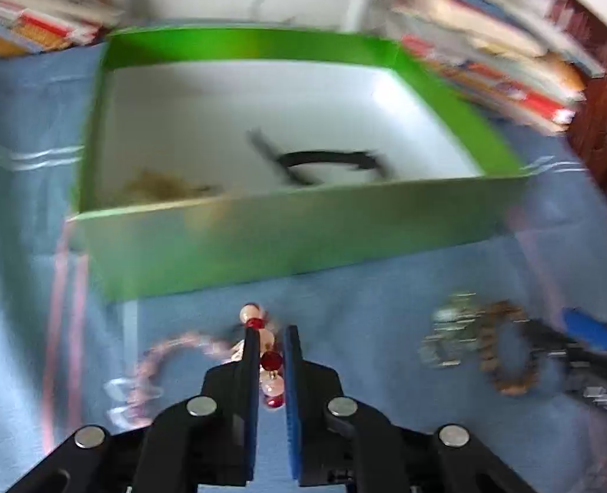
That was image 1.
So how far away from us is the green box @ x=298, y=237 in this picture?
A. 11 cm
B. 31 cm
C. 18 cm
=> C
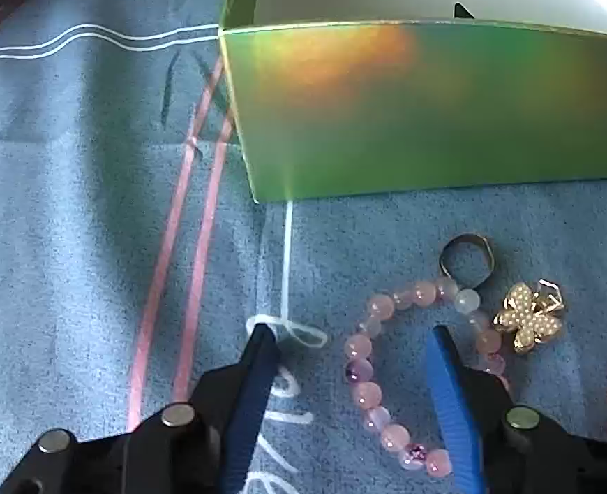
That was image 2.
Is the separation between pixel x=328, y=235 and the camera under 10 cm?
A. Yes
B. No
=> B
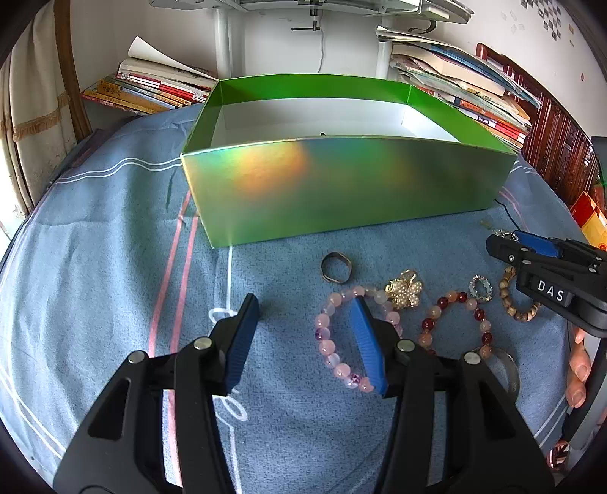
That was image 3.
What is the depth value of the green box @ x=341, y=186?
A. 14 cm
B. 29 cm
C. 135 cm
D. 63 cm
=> A
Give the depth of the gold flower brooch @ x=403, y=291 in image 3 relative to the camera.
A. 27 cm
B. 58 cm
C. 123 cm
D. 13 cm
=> D
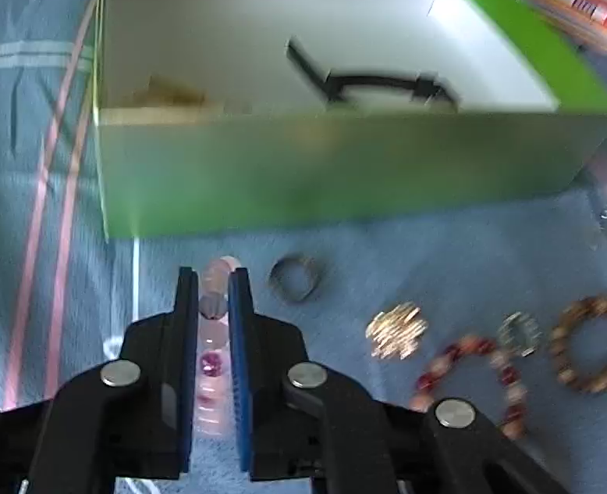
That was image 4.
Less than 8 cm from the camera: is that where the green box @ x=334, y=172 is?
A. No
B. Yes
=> A
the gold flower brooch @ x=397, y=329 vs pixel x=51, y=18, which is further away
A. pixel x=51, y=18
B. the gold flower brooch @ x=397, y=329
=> A
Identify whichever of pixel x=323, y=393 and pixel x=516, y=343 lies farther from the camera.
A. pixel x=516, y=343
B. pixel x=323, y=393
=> A
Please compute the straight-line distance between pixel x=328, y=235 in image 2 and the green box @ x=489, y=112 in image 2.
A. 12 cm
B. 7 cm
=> B
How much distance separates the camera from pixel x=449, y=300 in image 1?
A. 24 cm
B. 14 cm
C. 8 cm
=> A
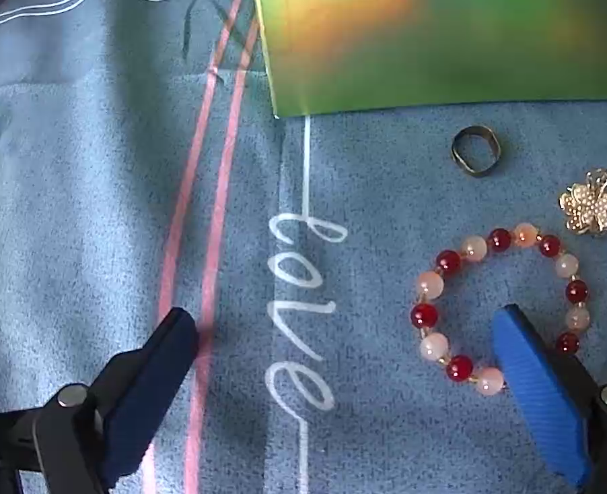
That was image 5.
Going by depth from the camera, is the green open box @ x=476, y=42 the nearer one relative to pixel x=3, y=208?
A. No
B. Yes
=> B
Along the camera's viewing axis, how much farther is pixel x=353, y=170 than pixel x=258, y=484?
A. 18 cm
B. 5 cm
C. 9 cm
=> B
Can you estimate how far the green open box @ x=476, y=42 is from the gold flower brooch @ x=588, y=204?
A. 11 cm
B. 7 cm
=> B
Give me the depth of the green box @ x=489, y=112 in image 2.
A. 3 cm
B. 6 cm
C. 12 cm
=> C
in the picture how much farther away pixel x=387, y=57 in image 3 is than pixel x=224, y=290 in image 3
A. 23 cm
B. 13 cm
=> A
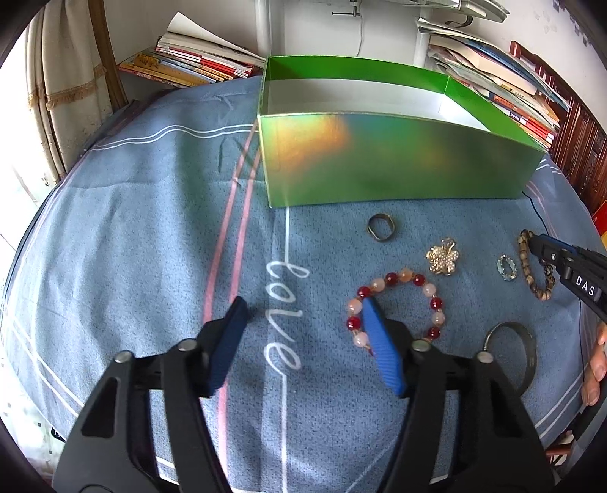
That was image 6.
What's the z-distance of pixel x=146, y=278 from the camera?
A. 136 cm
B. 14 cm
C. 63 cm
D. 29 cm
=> B
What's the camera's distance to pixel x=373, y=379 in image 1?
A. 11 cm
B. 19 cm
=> B
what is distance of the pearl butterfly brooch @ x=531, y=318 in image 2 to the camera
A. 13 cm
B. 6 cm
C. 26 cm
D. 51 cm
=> A
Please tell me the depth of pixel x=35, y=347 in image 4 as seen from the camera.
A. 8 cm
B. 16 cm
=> B
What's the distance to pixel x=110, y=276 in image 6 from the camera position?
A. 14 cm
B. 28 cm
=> A
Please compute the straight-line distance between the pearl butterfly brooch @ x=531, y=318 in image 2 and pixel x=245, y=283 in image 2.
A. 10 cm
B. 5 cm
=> A
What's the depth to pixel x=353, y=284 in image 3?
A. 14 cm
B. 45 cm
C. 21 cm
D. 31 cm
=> A
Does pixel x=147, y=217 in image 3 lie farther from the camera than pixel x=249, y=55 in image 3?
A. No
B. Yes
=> A
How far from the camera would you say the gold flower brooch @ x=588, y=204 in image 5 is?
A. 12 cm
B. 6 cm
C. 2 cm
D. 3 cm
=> A
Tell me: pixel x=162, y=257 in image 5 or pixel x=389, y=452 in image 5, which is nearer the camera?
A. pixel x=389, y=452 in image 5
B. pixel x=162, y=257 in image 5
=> A
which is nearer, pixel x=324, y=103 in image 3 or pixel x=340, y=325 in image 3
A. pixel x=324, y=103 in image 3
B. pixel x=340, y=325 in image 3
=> B
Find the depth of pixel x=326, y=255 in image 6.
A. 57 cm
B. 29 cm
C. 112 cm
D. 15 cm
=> D
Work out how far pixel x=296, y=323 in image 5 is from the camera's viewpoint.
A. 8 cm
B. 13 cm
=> B
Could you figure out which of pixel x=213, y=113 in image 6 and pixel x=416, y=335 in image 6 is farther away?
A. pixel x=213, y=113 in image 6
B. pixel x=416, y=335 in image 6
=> A
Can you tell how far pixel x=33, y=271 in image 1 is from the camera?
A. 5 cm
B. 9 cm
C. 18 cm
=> C
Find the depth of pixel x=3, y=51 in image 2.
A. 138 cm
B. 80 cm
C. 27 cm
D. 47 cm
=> C
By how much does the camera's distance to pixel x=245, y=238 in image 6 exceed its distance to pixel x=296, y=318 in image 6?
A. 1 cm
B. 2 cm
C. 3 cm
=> C
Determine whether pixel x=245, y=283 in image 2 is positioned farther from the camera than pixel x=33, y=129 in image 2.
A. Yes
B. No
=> B
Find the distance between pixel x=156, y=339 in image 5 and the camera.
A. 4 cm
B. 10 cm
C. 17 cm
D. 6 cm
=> B
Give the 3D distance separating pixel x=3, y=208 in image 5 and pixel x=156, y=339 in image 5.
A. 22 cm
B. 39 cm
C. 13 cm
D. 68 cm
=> C
